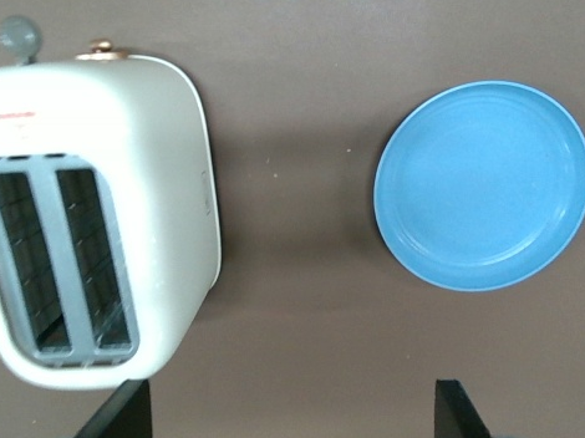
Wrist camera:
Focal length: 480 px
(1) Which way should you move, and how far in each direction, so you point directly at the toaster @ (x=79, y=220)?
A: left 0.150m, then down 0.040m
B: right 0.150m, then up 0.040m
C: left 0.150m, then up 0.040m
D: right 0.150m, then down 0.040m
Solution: C
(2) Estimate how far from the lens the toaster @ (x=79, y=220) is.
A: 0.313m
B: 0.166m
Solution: A
